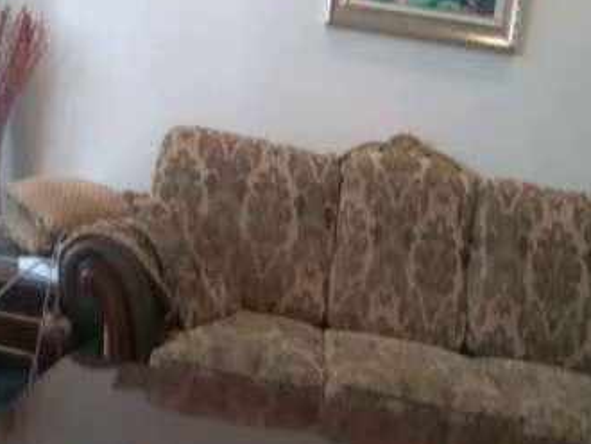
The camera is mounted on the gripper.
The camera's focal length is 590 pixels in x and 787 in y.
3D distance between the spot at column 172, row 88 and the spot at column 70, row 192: 0.63 m
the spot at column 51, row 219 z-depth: 2.09 m
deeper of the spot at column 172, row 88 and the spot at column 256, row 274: the spot at column 172, row 88
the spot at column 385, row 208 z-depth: 2.35 m
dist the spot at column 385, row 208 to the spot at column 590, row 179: 0.95 m
